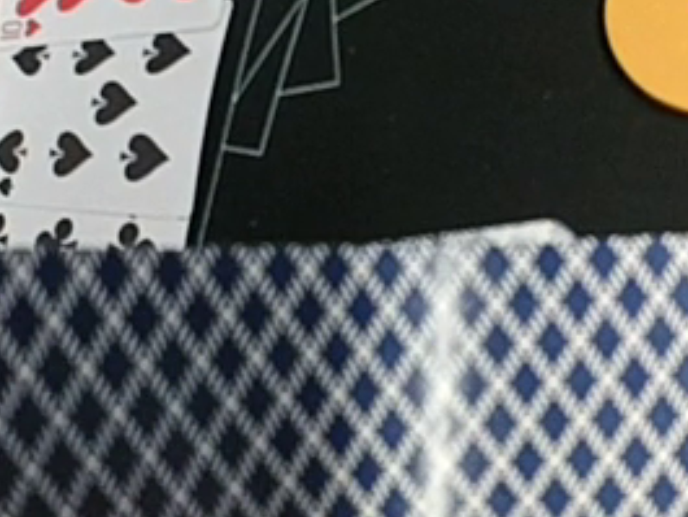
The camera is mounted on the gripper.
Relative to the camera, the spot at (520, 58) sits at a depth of 0.196 meters.
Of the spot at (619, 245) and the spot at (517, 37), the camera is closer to the spot at (619, 245).
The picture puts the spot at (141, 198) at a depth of 0.226 meters.
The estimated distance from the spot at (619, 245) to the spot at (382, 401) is 0.021 meters.
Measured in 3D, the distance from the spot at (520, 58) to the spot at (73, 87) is 0.127 meters.
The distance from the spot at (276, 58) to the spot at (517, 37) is 0.062 meters.
